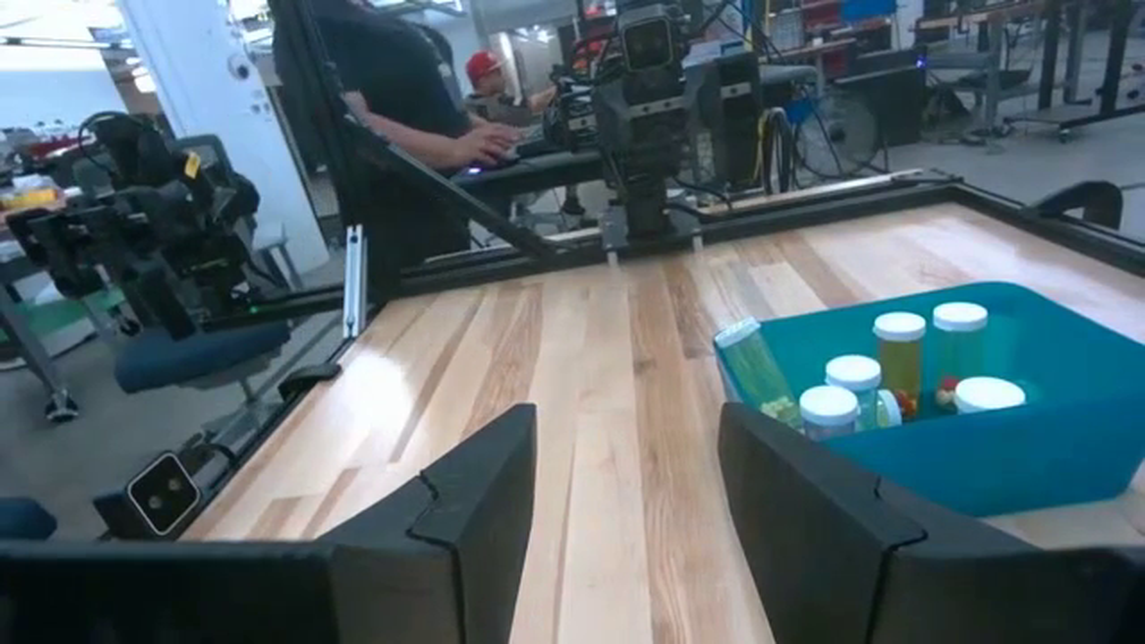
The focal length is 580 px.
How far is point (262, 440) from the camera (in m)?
0.50
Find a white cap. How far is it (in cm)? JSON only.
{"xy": [984, 394], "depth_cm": 26.4}
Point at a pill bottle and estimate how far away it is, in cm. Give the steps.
Pixel: (829, 403)
Opposite edges: (800, 412), (857, 412)
Size in pixels = 857 - 800 = 57 px
Physical size ≈ 2.7 cm
Depth = focal length * physical size / size in pixels = 580 * 2.7 / 57 = 27.5 cm
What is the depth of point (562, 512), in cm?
34.5
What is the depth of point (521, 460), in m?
0.09
